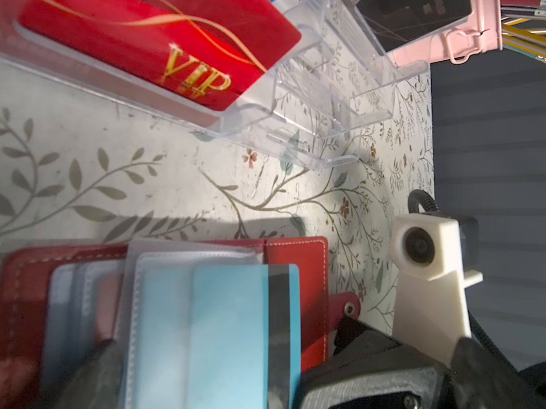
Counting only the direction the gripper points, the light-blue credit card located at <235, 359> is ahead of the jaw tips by 1.8 cm.
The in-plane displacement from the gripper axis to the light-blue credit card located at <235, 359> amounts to 1.7 cm left and 2.5 cm down.
